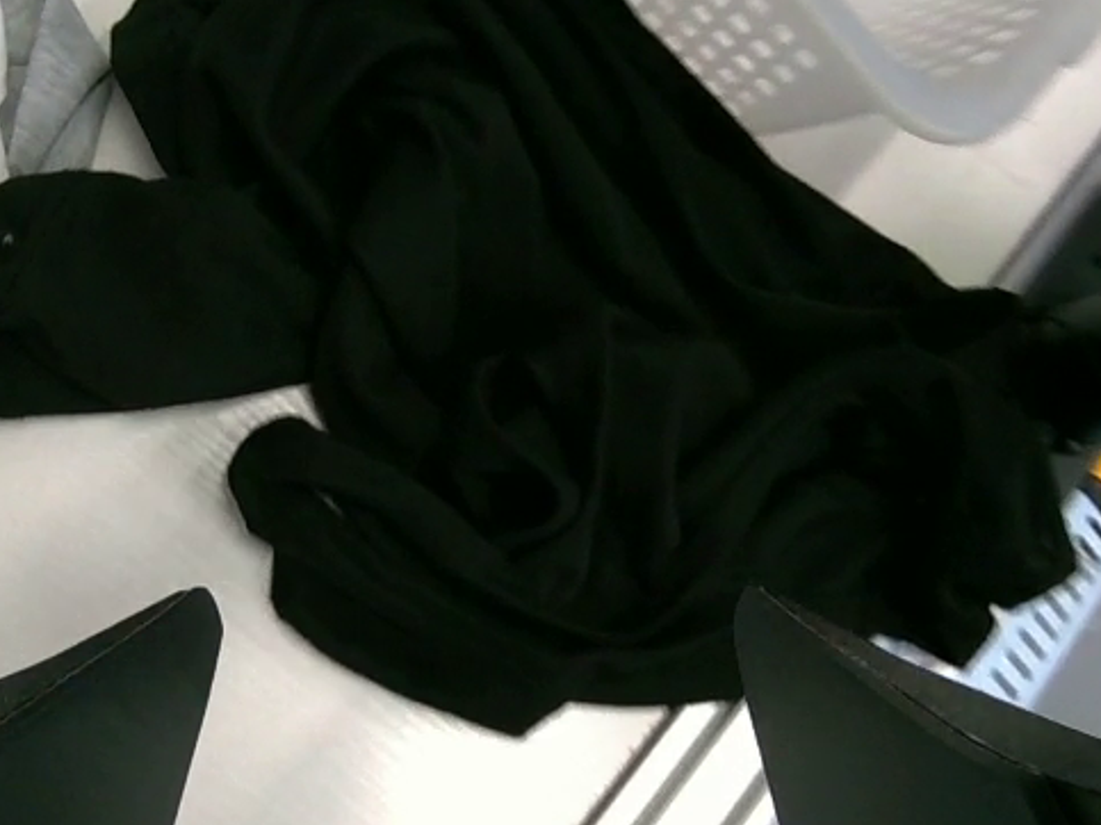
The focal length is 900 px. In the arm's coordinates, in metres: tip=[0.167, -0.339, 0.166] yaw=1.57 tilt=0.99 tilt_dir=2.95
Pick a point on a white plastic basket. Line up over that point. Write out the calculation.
White plastic basket: at (942, 37)
Where the gripper would land: (359, 593)
Error right in the image ≈ 0.190 m
Error up in the image ≈ 0.188 m
Image right, in the arm's axes = (cos(yaw), sin(yaw)) = (cos(1.57), sin(1.57)) = (0.001, 1.000)
Image up, in the arm's axes = (-sin(yaw), cos(yaw)) = (-1.000, 0.001)
Move = error right * image right + error up * image up = 0.190 * (0.001, 1.000) + 0.188 * (-1.000, 0.001) = (-0.188, 0.190) m
Goal = tip + move = (0.167, -0.339) + (-0.188, 0.190) = (-0.021, -0.149) m
Distance to move = sqrt((-0.188)^2 + 0.190^2) = 0.267 m
Lined up before moving (within 0.02 m)? 0.267 >= 0.02, so no
